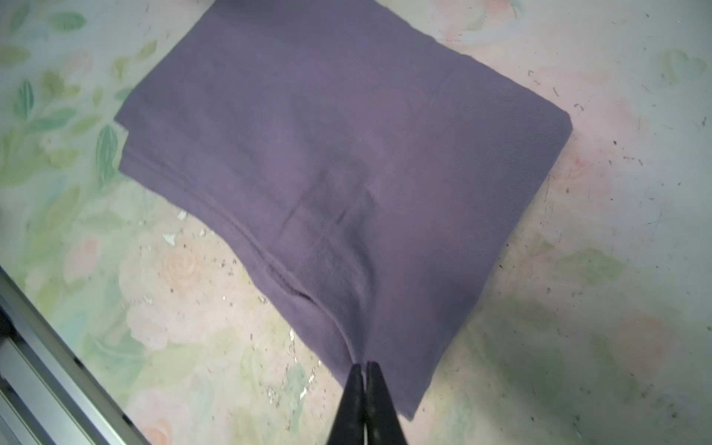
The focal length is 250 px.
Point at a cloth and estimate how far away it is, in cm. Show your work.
Pixel: (354, 152)
Edges: (149, 73), (490, 268)
Apparent size = √((490 − 149)² + (268 − 73)²) = 393 px
Actual size ≈ 38.9 cm
Depth = focal length × actual size / apparent size = 250 × 38.9 / 393 = 24.7 cm
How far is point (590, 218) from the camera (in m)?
0.221
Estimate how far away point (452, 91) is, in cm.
24.3
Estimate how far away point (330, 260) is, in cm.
20.8
